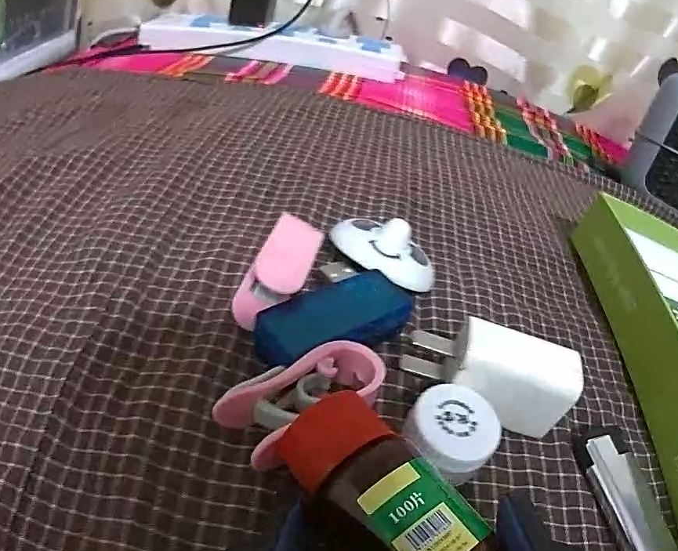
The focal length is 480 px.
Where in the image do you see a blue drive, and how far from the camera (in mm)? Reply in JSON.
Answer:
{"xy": [330, 320], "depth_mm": 151}

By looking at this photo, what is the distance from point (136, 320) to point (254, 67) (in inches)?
12.08

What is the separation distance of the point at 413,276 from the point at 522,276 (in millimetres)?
74

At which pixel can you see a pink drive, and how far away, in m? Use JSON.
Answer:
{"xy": [279, 270], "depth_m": 0.153}

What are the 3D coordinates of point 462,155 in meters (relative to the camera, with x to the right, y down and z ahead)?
(0.081, -0.085, 0.318)

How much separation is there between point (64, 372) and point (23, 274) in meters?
0.057

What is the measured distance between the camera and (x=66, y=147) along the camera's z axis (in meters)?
0.236

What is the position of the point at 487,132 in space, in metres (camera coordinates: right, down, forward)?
(0.118, -0.122, 0.375)

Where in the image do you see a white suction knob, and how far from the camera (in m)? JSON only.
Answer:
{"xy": [389, 250], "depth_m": 0.177}

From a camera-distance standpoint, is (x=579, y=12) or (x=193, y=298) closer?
(x=193, y=298)

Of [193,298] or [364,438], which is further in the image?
[193,298]

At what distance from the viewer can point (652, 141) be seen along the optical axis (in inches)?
12.96

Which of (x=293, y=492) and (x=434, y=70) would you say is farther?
(x=434, y=70)

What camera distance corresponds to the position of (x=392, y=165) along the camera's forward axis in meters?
0.277

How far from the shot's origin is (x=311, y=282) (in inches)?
6.82

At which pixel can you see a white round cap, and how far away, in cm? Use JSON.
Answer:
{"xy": [453, 428], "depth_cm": 12.4}

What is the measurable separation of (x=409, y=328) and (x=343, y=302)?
0.106 ft

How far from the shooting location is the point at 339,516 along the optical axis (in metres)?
0.100

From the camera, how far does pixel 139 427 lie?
0.408 feet

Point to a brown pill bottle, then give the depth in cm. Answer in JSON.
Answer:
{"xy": [400, 505], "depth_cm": 9.5}

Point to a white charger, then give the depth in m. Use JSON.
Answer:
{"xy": [518, 379], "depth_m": 0.131}

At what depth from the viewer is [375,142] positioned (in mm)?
302

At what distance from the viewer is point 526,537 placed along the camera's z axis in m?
0.082
